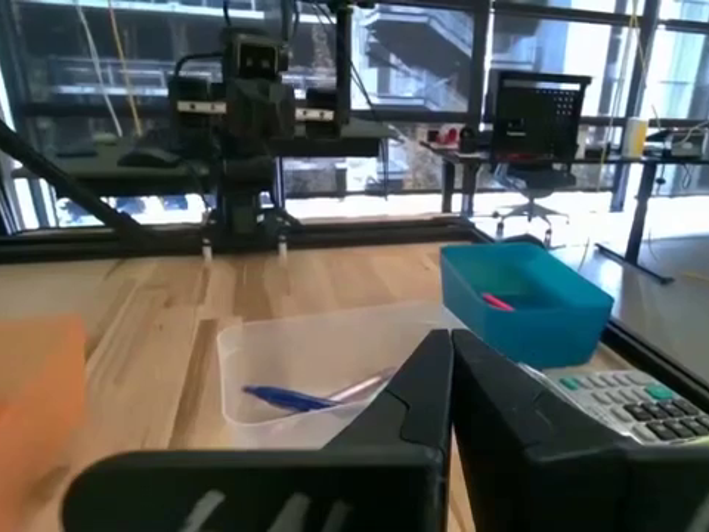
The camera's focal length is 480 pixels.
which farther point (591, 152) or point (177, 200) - Point (591, 152)
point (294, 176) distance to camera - 11.9 ft
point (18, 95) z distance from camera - 10.8 ft
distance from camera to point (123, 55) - 10.7 ft
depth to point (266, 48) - 1.9 ft
